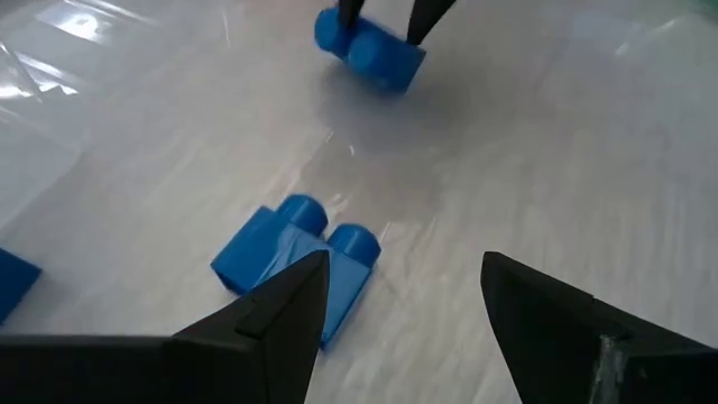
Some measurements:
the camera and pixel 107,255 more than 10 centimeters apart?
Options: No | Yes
Yes
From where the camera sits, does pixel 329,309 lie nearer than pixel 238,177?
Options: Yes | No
Yes
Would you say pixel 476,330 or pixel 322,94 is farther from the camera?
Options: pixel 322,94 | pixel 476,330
pixel 322,94
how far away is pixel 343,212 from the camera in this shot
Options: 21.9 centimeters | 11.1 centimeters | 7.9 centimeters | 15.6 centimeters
21.9 centimeters
